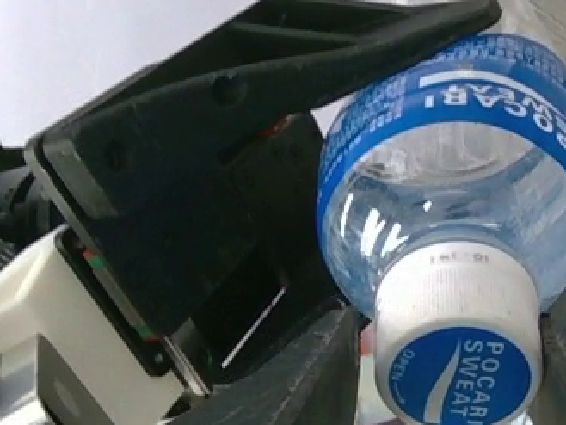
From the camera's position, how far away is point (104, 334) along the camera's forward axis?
211 mm

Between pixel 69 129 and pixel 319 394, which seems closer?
pixel 319 394

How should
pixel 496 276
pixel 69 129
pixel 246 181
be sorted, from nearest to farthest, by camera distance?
1. pixel 496 276
2. pixel 69 129
3. pixel 246 181

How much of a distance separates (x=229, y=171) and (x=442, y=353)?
122 millimetres

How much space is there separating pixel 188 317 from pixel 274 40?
3.26 inches

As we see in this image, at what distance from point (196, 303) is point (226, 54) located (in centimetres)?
7.2

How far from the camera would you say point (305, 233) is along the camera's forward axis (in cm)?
25.1

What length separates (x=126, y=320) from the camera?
0.21 meters

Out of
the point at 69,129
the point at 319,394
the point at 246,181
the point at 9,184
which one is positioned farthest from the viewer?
the point at 9,184

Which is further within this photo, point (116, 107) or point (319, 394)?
point (116, 107)

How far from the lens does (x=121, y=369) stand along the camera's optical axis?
21.1cm

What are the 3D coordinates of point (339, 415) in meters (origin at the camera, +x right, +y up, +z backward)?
(0.009, -0.033, -0.120)

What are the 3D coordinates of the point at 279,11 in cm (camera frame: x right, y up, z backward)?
(0.0, 6.4, -24.5)

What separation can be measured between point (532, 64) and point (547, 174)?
0.118 feet

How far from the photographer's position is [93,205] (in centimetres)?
19.2

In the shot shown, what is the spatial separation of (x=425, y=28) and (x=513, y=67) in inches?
1.41

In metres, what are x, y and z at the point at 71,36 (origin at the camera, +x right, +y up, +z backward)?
(-0.184, 0.158, -0.740)

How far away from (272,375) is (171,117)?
0.10 m

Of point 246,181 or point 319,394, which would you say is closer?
point 319,394

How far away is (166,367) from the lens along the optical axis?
22.2 centimetres

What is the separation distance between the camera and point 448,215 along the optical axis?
5.92 inches

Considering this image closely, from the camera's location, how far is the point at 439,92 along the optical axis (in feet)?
0.54

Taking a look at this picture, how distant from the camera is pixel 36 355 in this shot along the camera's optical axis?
0.18m
